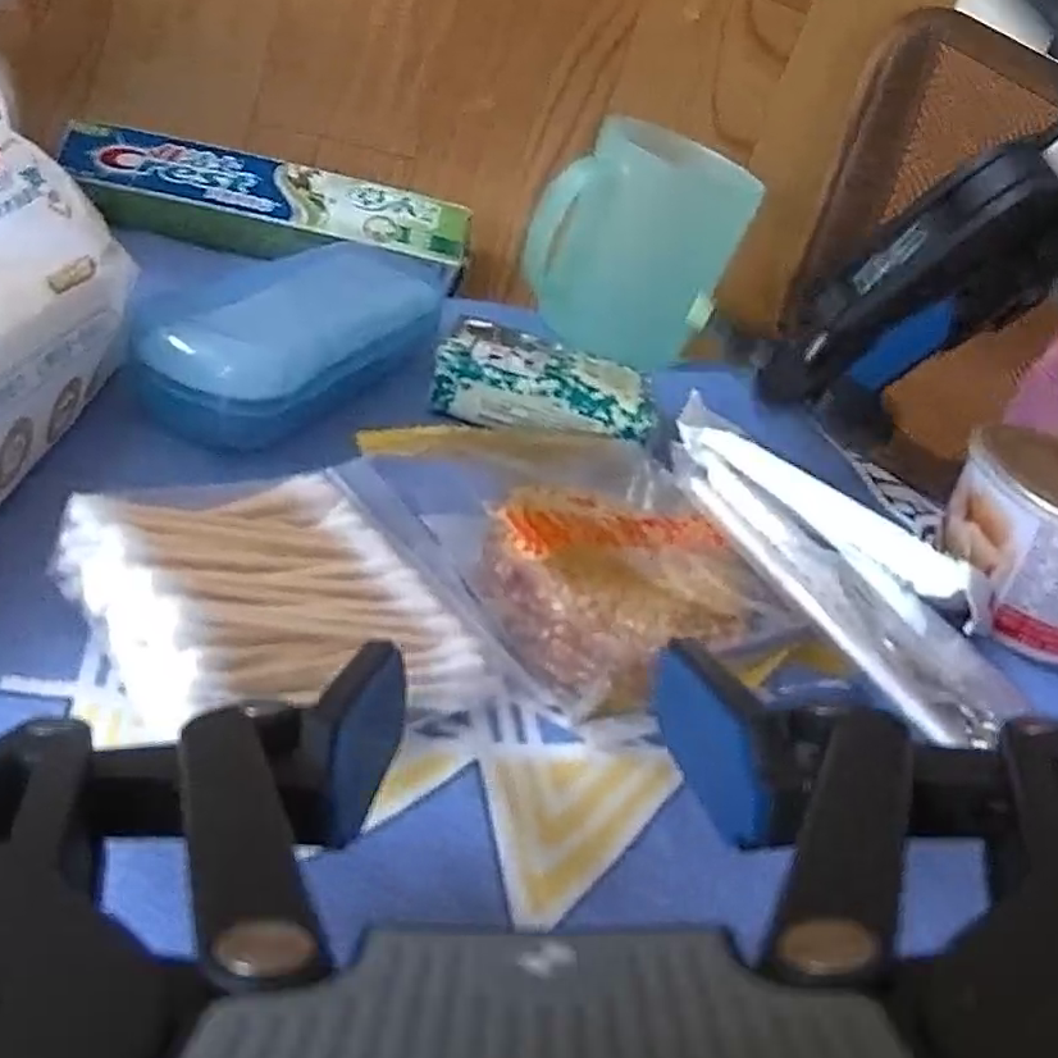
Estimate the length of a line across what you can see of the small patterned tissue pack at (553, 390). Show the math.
Actual size ≈ 7.4 cm
Edges: (434, 361), (654, 416)
Size in pixels = √((654 - 434)² + (416 - 361)²) = 227 px
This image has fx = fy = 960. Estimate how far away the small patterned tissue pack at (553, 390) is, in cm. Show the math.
Distance from the camera = focal length × actual size / size in pixels = 960 × 7.4 / 227 = 31.3 cm
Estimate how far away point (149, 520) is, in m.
0.175
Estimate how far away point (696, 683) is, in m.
0.122
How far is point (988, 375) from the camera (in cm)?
53.5
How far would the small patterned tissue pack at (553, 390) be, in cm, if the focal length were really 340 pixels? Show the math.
Distance from the camera = focal length × actual size / size in pixels = 340 × 7.4 / 227 = 11.1 cm
